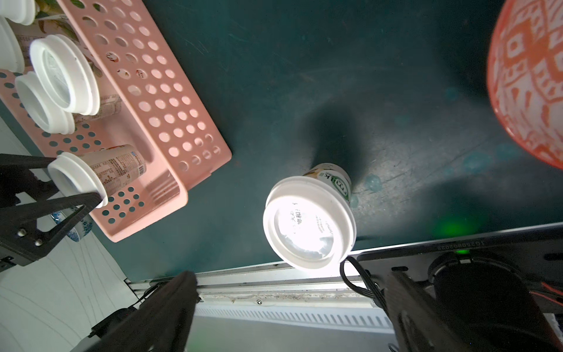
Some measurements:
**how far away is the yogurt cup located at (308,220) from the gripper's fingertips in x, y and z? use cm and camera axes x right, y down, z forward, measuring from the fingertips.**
(1.4, -1.9, 4.3)

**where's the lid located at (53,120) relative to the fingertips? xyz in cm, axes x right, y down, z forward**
(-28.5, -10.9, 14.4)

